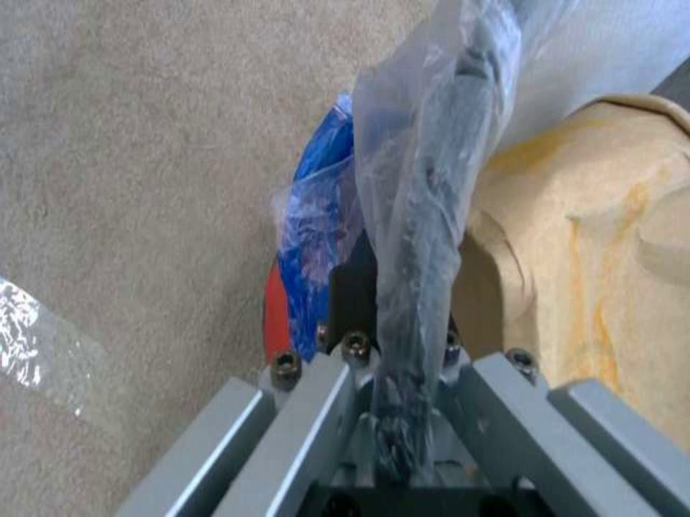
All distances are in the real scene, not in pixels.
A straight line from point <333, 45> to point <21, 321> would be 39.6 centimeters long.
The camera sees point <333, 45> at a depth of 46.6 centimeters.
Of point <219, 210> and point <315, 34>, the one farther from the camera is point <315, 34>.
